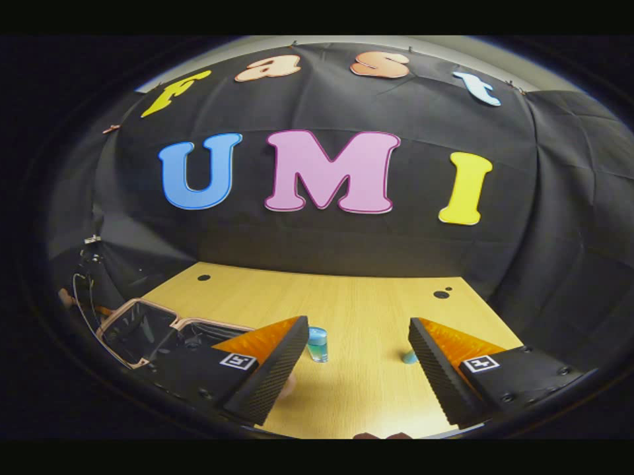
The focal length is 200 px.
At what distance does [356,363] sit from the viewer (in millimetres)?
330

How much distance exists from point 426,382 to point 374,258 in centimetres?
47.4

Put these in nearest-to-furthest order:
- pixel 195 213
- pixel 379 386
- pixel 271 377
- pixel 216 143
pixel 271 377 → pixel 379 386 → pixel 216 143 → pixel 195 213

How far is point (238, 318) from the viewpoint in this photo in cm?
49.4

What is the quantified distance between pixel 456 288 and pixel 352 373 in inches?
21.02

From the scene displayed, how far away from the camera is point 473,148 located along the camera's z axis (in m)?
0.415

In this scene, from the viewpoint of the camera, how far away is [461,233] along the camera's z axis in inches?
21.62

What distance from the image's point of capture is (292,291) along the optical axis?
61.1 centimetres

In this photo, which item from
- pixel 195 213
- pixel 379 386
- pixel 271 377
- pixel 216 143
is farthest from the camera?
pixel 195 213

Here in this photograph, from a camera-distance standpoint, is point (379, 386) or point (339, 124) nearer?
point (379, 386)

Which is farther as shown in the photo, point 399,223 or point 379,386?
point 399,223

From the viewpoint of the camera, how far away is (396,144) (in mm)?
470

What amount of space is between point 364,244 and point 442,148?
1.423 feet

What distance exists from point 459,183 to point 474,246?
279mm

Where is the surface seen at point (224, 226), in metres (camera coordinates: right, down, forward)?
(-0.339, -0.051, 0.662)

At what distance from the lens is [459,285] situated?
1.958 ft

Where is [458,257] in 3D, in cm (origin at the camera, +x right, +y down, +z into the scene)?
(51.0, 7.5, 59.0)

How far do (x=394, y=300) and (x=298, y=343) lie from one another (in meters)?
0.521

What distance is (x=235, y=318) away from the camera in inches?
19.42

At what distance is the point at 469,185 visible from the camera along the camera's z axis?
1.553ft

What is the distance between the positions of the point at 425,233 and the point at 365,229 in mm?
199

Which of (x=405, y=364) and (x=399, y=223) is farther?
(x=399, y=223)

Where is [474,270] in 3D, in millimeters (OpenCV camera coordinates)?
(617, 141, 598)
